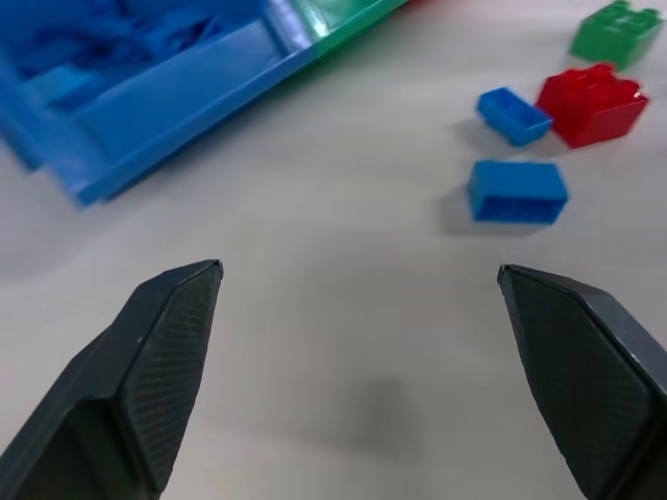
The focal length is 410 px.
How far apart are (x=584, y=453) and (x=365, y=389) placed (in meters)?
0.062

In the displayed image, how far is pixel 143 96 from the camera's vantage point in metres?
0.159

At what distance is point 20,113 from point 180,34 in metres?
0.090

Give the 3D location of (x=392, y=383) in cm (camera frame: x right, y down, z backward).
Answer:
(1.7, 3.9, -12.1)

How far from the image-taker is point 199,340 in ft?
0.281

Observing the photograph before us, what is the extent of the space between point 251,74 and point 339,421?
0.149 metres

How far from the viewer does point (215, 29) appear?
206mm

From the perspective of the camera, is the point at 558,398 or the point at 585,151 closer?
the point at 558,398

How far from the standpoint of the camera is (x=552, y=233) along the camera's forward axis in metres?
0.166

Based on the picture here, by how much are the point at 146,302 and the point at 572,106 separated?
205 mm

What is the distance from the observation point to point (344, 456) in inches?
4.24

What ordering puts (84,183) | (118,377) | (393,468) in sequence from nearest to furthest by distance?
(118,377) < (393,468) < (84,183)

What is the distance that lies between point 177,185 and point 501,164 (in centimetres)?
14.1

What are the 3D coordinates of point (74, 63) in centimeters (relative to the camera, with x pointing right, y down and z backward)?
(-14.0, -10.2, -22.0)

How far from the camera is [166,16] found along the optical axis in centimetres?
24.1

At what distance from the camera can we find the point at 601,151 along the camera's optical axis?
19.8 cm

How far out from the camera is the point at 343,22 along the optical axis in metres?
0.212

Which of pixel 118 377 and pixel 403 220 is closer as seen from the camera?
pixel 118 377

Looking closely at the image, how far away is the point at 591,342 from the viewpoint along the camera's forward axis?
0.221 ft

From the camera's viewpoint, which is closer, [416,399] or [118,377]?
[118,377]

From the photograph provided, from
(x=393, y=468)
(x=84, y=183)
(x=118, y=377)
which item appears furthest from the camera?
(x=84, y=183)

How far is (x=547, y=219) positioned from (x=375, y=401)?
0.347ft

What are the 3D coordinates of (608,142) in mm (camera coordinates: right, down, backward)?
(136, -54, -201)
